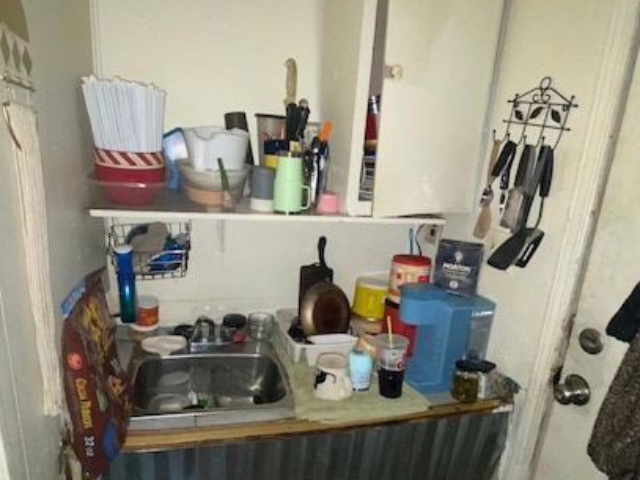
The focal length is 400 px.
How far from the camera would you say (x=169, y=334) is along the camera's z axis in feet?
4.69

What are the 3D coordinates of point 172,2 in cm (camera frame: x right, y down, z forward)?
(-47, -74, 130)

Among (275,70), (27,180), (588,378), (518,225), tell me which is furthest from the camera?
(275,70)

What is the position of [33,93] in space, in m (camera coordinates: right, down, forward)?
(-0.54, -0.27, 0.77)

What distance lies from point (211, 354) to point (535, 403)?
1.04m

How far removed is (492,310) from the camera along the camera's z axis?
1286 millimetres

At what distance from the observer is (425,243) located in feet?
5.34

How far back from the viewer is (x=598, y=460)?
31.3 inches

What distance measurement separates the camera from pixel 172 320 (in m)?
1.49

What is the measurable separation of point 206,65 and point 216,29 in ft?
0.38

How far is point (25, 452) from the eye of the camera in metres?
0.65

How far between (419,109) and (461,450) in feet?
3.46

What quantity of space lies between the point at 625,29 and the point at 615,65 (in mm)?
74

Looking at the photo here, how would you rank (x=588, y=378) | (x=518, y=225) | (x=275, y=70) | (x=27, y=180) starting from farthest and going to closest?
(x=275, y=70), (x=518, y=225), (x=588, y=378), (x=27, y=180)

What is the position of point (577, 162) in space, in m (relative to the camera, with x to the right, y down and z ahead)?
(0.65, -0.19, 1.04)

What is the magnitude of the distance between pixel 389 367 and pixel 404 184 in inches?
21.9

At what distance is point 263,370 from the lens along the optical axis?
4.64 feet

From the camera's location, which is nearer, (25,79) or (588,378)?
(25,79)

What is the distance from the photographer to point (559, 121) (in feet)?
3.59

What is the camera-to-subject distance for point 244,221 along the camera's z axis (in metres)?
1.46

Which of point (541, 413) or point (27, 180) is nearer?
point (27, 180)

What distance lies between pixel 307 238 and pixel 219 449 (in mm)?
801

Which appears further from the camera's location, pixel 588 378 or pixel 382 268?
pixel 382 268
